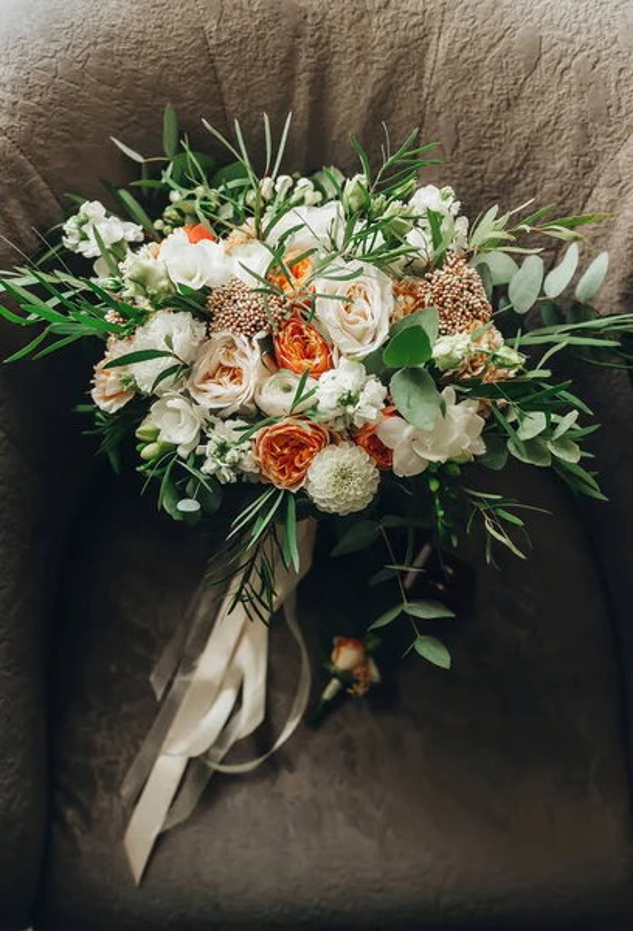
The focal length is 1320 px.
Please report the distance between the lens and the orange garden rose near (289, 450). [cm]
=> 105.5 cm
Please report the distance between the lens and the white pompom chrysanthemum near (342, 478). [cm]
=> 104.3 cm
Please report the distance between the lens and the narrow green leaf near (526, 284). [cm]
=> 115.4 cm
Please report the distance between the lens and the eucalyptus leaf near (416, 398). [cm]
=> 102.6 cm
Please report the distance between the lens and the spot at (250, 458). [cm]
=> 106.3 cm
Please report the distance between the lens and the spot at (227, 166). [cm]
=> 120.9 cm
